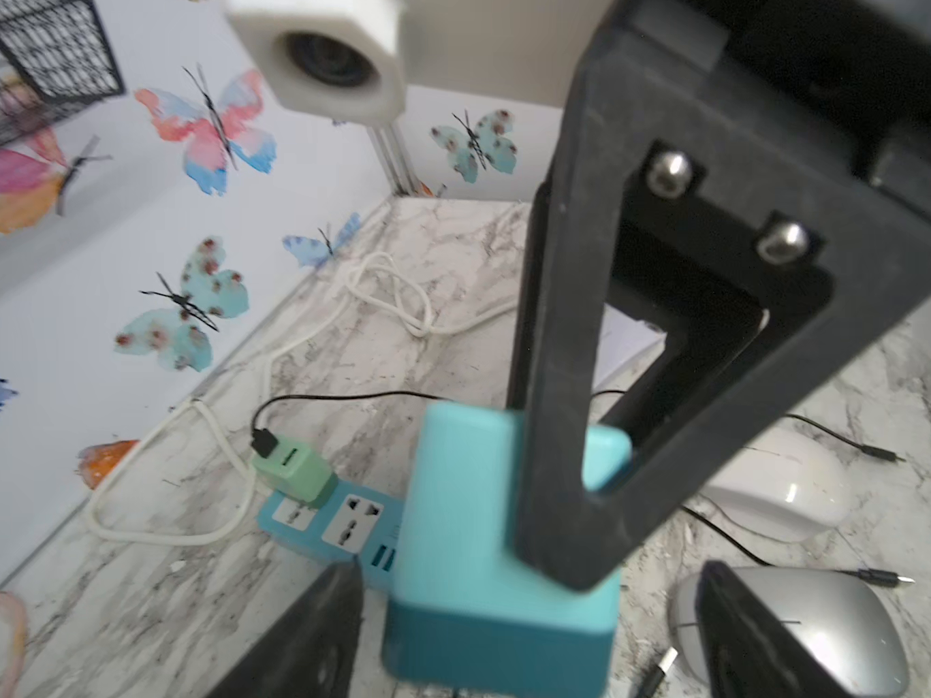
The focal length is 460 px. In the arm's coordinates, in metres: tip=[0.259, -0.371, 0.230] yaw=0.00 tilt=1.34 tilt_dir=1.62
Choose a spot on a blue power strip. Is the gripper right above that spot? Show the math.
Blue power strip: at (352, 528)
Where the gripper would land: (520, 579)
Gap right in the image ≈ -0.153 m
Gap up in the image ≈ 0.114 m
Image right, in the arm's axes = (cos(yaw), sin(yaw)) = (cos(0.00), sin(0.00)) = (1.000, 0.000)
Image up, in the arm's axes = (-sin(yaw), cos(yaw)) = (0.000, 1.000)
Move = gap right * image right + gap up * image up = -0.153 * (1.000, 0.000) + 0.114 * (0.000, 1.000) = (-0.153, 0.114) m
Target = tip + move = (0.259, -0.371) + (-0.153, 0.114) = (0.106, -0.257) m
Distance to move = sqrt((-0.153)^2 + 0.114^2) = 0.191 m
Lined up (within 0.02 m)? 0.191 >= 0.02, so no
